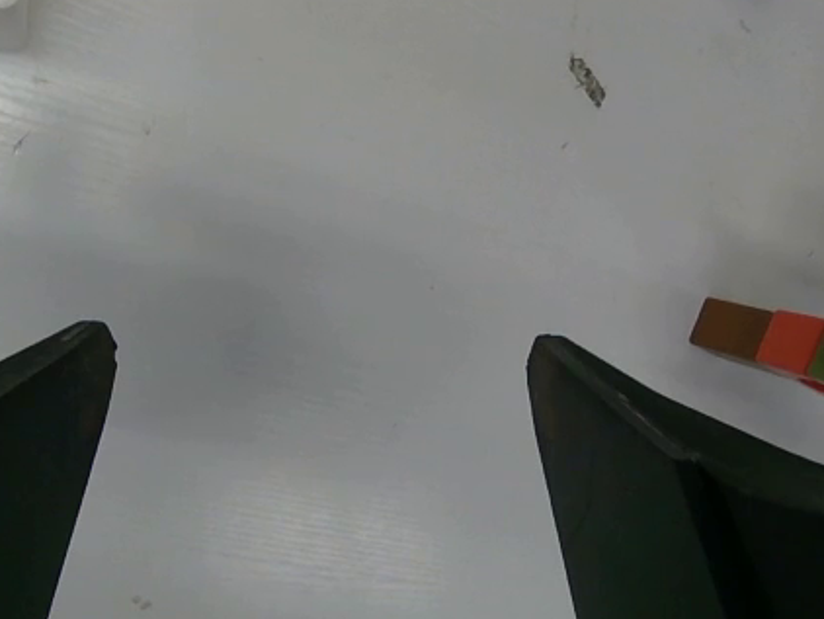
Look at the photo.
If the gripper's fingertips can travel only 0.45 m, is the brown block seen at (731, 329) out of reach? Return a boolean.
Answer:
False
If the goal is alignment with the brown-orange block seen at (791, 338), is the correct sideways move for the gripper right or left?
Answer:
Right.
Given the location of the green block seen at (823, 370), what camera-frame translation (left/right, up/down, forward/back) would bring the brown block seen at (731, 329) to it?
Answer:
0.011 m right, 0.013 m down, 0.066 m back.
